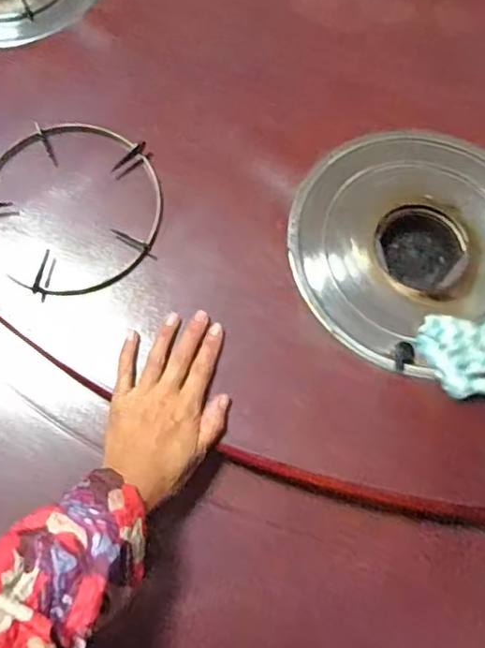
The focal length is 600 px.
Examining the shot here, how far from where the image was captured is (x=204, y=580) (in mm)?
572

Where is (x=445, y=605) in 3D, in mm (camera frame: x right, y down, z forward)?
(170, 237, 572)

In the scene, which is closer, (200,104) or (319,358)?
(319,358)

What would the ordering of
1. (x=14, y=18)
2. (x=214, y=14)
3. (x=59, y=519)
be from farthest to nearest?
(x=214, y=14)
(x=14, y=18)
(x=59, y=519)

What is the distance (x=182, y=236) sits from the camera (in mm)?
601

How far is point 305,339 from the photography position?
1.927ft

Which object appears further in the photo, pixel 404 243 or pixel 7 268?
pixel 404 243

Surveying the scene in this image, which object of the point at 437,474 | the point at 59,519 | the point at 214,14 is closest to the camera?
the point at 59,519

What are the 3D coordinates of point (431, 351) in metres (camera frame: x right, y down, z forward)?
(0.171, 0.022, 0.584)

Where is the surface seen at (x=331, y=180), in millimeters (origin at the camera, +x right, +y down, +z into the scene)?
(92, -153, 631)

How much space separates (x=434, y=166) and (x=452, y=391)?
232 millimetres

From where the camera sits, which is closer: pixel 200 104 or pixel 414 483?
pixel 414 483

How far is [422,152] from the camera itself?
63.4 centimetres

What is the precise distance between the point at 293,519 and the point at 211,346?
176 mm

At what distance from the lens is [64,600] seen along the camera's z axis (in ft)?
1.41

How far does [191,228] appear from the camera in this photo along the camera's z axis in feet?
1.98

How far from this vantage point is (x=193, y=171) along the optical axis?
61.8 cm

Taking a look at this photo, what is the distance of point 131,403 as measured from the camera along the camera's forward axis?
0.54 m

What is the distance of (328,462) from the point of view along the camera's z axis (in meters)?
0.58

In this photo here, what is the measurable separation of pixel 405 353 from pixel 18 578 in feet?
1.22

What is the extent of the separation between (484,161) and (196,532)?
18.25 inches

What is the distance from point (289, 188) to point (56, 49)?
0.32 m

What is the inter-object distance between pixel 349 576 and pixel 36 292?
39.0 cm
